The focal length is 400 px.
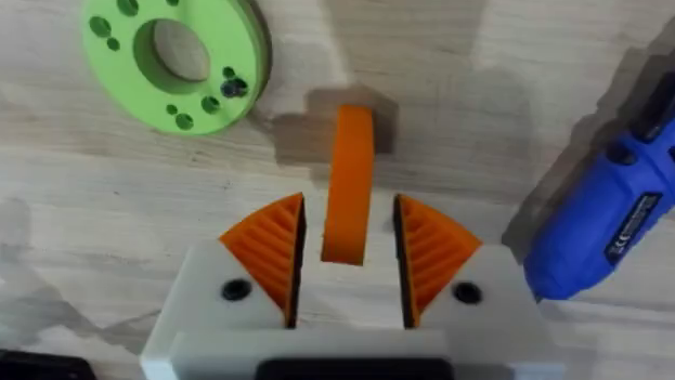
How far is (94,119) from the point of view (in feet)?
0.792

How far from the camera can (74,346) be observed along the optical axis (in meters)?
0.385

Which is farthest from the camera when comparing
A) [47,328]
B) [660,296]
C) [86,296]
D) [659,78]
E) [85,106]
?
[47,328]

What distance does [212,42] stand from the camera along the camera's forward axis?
7.52 inches

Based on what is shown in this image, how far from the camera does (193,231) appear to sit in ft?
0.952

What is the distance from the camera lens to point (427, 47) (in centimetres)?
20.7

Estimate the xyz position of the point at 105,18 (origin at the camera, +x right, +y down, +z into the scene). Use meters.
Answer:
(-0.112, -0.083, 0.192)

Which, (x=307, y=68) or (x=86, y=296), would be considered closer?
(x=307, y=68)

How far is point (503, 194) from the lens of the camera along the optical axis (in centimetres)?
25.8

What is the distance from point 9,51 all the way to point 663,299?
18.59 inches

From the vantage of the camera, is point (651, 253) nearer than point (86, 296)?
Yes

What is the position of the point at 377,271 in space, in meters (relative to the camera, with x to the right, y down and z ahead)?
(0.031, 0.062, 0.304)

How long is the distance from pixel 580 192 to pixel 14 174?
0.360m

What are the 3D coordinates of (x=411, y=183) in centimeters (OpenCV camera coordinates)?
(4.8, -0.4, 25.6)

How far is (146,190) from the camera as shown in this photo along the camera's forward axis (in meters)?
0.270

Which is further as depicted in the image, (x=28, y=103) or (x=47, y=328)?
(x=47, y=328)

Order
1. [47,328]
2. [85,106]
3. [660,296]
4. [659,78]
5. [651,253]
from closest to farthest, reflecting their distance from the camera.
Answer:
[659,78], [85,106], [651,253], [660,296], [47,328]

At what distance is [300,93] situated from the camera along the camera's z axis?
225 mm

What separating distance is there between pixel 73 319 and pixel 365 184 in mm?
330

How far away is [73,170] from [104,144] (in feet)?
0.114

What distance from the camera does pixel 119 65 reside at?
200mm

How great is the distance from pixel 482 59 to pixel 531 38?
2.5 cm

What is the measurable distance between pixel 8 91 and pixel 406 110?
0.234 metres
